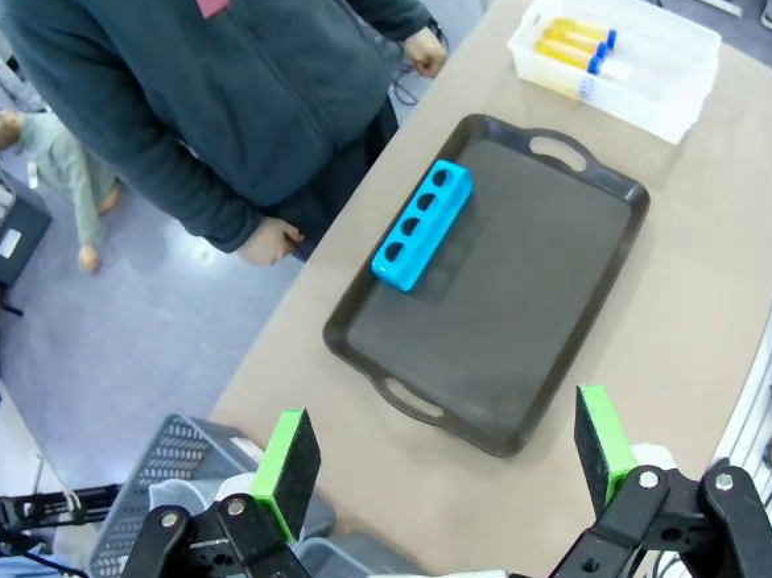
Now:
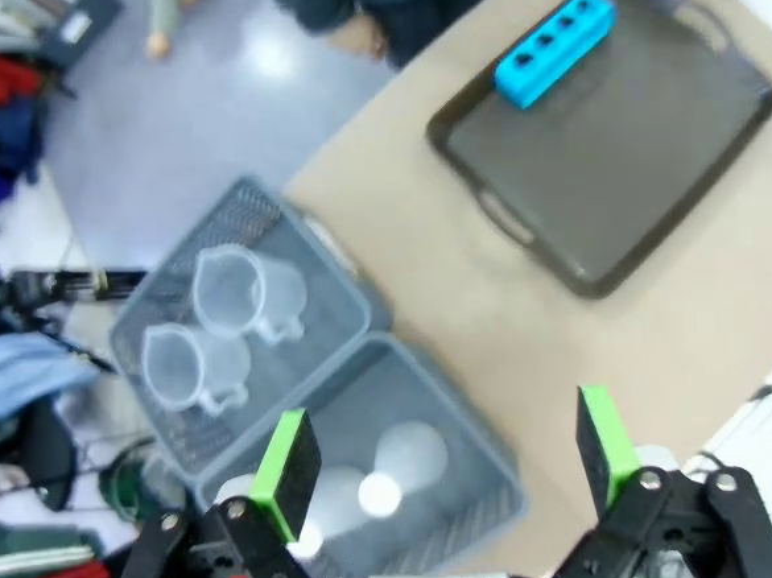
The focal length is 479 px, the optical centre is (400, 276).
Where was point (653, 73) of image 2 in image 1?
[522, 217]
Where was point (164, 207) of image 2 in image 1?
[124, 419]
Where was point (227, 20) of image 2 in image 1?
[148, 226]
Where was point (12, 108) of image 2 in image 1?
out of view
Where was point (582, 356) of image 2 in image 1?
[519, 505]
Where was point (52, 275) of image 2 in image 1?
[28, 499]
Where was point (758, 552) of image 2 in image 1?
on the gripper
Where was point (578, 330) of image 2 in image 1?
[508, 483]
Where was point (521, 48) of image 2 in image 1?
[391, 237]
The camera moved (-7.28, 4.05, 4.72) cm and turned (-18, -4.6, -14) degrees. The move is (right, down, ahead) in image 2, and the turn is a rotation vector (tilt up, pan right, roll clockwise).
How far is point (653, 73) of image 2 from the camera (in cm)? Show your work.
Same point in image 1: (522, 217)
Lens distortion: too large to triangulate
Depth by eye ≈ 50.0 cm
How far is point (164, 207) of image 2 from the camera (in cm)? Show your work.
Same point in image 1: (124, 419)
Lens distortion: too large to triangulate
Depth by eye ≈ 177.8 cm
